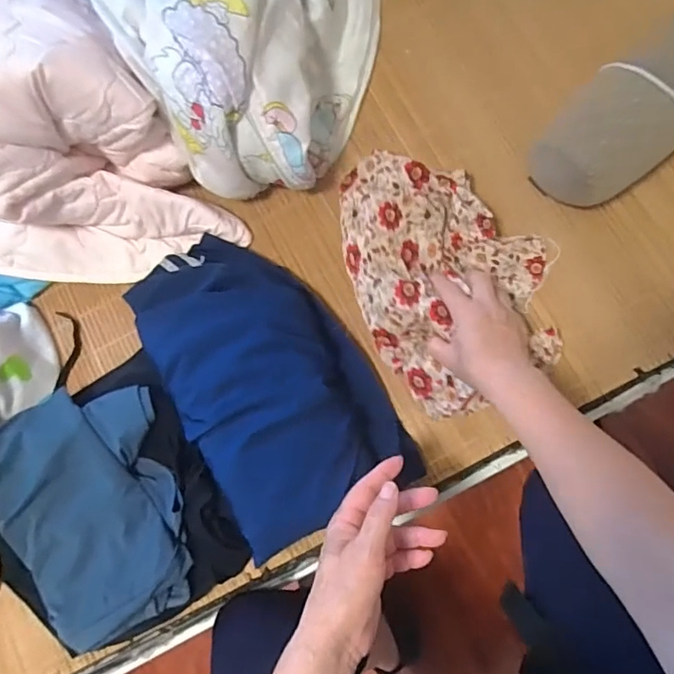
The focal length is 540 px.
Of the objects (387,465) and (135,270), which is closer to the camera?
(387,465)

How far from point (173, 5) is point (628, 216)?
523mm

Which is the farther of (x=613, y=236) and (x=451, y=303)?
(x=613, y=236)

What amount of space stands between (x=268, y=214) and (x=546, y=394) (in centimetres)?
39.0

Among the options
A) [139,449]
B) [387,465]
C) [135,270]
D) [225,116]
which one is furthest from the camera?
[135,270]

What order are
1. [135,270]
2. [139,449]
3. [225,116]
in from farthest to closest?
[135,270] → [139,449] → [225,116]

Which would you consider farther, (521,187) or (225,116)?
(521,187)

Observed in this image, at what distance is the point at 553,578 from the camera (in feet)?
1.625

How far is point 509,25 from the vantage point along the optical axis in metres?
0.675

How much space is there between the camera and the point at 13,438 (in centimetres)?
56.8

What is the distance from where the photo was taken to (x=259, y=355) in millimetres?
542

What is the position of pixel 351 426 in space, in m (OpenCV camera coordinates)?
(0.014, 0.090, 0.534)

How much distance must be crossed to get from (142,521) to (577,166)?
598 millimetres

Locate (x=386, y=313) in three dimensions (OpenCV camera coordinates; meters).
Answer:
(0.051, -0.025, 0.558)

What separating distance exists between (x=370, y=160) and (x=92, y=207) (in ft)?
1.027

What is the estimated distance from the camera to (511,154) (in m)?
0.634

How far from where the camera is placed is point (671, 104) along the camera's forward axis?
54.7 centimetres

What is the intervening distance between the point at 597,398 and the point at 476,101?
38.1 centimetres

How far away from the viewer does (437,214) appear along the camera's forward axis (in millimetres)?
568

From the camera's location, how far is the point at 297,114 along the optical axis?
55.6cm

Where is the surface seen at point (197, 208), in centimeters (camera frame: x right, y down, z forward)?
(-16.1, -14.8, 61.9)

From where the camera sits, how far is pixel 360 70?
66.3 cm

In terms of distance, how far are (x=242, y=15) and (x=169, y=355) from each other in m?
0.342
